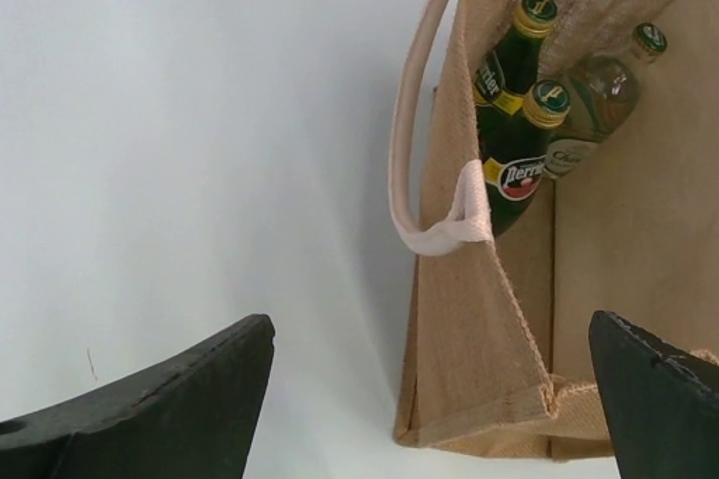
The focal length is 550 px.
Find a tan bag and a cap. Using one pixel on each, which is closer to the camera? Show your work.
Tan bag: pixel (707, 226), depth ≈ 37.9 cm
Cap: pixel (545, 106), depth ≈ 33.6 cm
Depths: 33.6 < 37.9
Closer to the camera: cap
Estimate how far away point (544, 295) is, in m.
0.493
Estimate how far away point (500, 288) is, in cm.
21.7
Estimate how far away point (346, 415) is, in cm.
42.4
